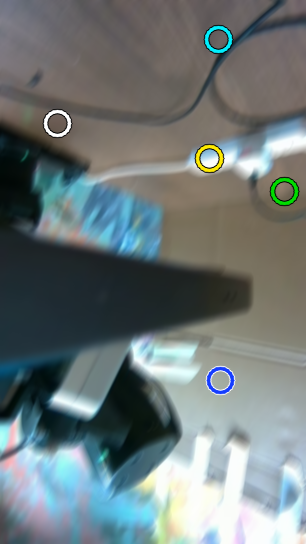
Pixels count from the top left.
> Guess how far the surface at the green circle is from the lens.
Seen from the camera, the surface at the green circle lies at a depth of 72 cm.
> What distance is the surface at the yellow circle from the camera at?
In camera coordinates, the surface at the yellow circle has a depth of 51 cm.
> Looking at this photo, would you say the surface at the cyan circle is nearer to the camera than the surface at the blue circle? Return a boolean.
true
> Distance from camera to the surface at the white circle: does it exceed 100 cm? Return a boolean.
false
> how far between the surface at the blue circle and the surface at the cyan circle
The vector from the surface at the blue circle to the surface at the cyan circle has a length of 82 cm.
